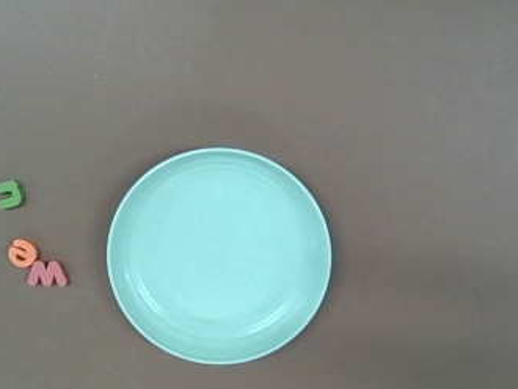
Can I get the width of the pale mint plate seen at (218, 256)? (in millimetres) Answer in JSON.
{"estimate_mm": 198}

How far off is the pale mint plate seen at (218, 256) from whoever took this picture? (in millimetres) Answer in JSON.
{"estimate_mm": 561}

